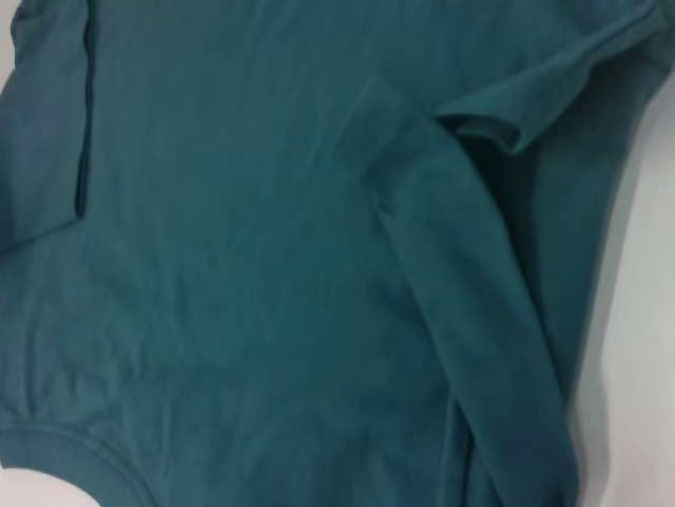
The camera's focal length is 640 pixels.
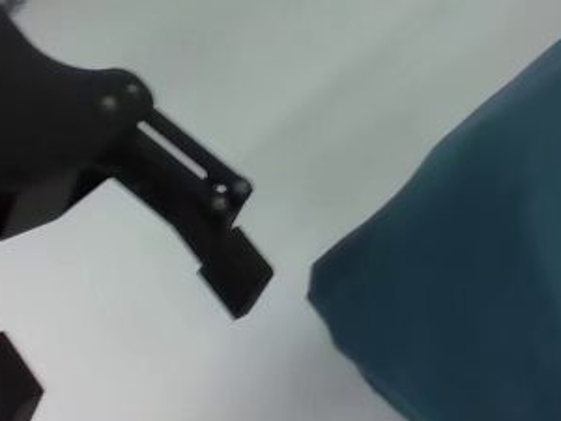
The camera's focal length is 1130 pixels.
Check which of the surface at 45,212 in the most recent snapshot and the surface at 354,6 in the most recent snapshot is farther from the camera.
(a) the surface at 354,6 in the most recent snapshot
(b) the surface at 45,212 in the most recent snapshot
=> a
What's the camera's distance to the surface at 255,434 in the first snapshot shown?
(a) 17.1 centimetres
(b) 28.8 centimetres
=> b
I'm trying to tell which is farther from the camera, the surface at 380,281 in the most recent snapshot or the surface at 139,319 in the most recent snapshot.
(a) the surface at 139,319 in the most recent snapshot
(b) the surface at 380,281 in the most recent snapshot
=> a
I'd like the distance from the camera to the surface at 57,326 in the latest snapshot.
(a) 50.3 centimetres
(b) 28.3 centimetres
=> a
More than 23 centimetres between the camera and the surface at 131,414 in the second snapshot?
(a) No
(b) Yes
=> b
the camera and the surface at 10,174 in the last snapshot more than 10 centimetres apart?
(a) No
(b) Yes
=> b
